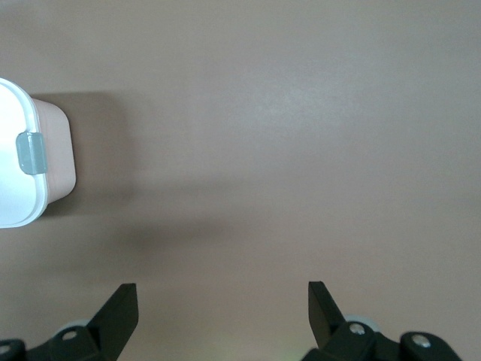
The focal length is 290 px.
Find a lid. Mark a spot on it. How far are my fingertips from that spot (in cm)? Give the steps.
Where the fingertips would meet: at (223, 287), depth ~ 16.4 cm
Lid: at (24, 193), depth ~ 46.3 cm
Forward = object depth - fingertip depth = 46.3 - 16.4 = 29.9 cm
Right of the fingertips ~ -34.0 cm
Down from the fingertips ~ -4.0 cm
Distance = sqrt(forward**2 + right**2 + down**2) = sqrt(29.9**2 + (-34.0)**2 + (-4.0)**2) = 45.5 cm
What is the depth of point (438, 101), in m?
0.58
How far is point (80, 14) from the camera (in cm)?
56.7
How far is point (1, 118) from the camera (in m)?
0.44
